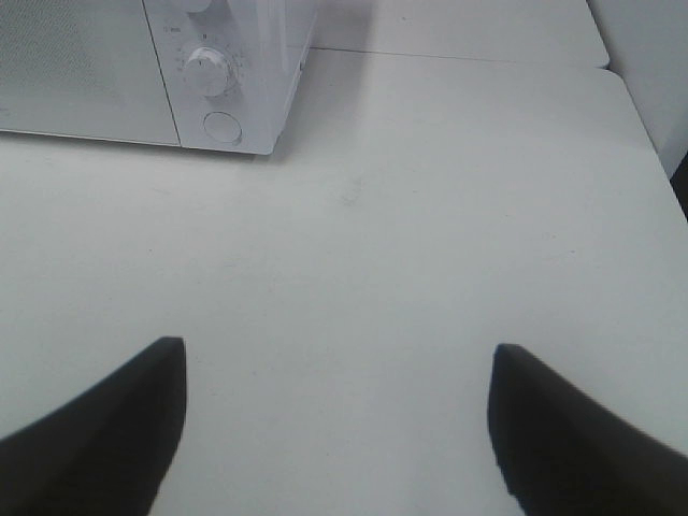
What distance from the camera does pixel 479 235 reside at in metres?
0.471

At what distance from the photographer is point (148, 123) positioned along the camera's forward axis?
519 mm

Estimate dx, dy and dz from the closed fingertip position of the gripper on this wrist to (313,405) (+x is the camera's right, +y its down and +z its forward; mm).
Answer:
(-21, 81, 241)

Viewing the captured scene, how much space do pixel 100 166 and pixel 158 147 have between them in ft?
0.190

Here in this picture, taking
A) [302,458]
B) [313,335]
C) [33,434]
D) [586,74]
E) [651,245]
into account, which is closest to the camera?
[33,434]

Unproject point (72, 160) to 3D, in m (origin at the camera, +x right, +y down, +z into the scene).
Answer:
(-0.269, -0.078, 0.538)

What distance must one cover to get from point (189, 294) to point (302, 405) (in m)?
0.133

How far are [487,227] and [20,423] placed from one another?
0.383 m

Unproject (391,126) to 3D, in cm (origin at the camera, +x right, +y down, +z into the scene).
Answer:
(5.2, -12.2, 58.1)

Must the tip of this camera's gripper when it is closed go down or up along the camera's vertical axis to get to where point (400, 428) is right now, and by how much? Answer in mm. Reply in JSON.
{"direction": "down", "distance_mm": 92}

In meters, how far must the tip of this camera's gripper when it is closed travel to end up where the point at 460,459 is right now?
0.253

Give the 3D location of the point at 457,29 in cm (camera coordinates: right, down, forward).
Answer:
(15.2, -28.1, 72.7)

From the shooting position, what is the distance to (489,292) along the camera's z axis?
0.428 metres

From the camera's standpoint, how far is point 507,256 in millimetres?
455

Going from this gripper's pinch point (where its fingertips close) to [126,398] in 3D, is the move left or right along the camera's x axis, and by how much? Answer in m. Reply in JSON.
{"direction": "left", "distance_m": 0.035}

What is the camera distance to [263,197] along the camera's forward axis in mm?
506

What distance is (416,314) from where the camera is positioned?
41.3 centimetres

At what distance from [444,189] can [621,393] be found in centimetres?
22.9

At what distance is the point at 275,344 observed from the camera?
394mm

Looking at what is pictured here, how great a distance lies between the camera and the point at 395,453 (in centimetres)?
34.0

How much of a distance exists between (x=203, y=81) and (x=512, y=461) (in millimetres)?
421

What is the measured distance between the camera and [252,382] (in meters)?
0.374

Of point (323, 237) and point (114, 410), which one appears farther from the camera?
point (323, 237)

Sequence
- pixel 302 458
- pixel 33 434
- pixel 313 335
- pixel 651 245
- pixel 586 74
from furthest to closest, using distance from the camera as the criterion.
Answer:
1. pixel 586 74
2. pixel 651 245
3. pixel 313 335
4. pixel 302 458
5. pixel 33 434

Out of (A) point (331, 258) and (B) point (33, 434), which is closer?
(B) point (33, 434)

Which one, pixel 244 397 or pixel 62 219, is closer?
pixel 244 397

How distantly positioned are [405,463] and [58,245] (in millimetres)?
336
